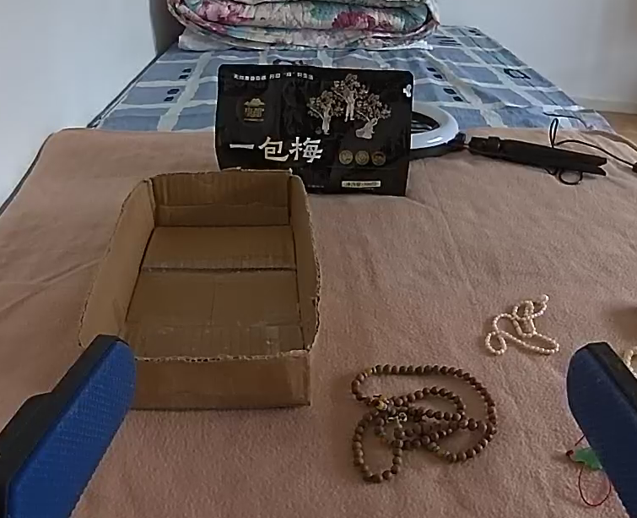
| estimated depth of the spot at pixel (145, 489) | 311 mm. |
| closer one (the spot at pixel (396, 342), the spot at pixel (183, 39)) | The spot at pixel (396, 342). |
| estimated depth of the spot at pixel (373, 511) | 304 mm. |
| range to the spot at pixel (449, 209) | 607 mm. |
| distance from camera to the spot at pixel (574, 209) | 607 mm. |
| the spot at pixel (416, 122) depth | 848 mm. |
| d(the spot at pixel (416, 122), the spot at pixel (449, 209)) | 297 mm. |
